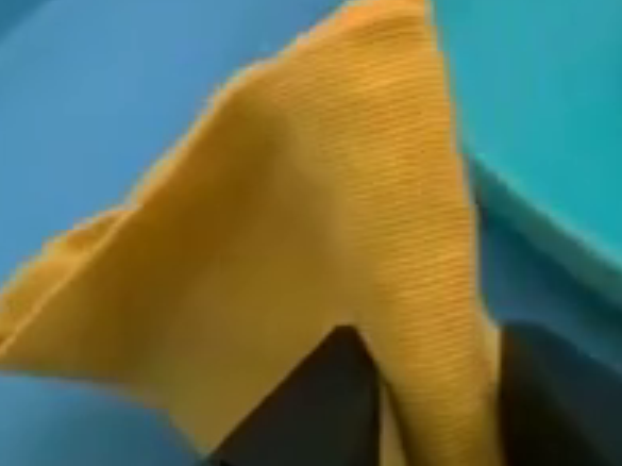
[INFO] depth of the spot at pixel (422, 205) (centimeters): 9.9
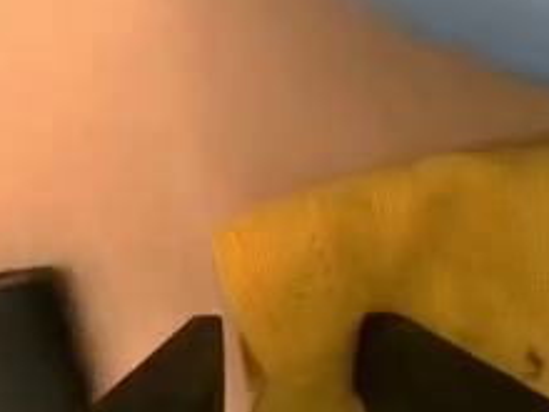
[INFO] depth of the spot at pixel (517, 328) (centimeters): 9.8
